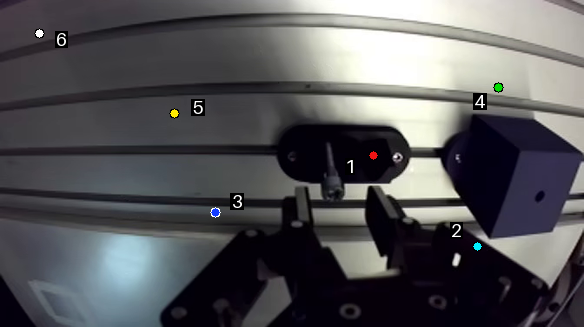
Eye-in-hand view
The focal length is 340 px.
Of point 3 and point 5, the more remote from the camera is point 3.
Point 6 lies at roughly 0.215 m from the camera.
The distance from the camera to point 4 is 0.226 m.
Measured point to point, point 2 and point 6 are 0.336 m apart.
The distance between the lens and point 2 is 0.114 m.
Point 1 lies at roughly 0.242 m from the camera.
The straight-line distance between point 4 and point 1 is 0.125 m.
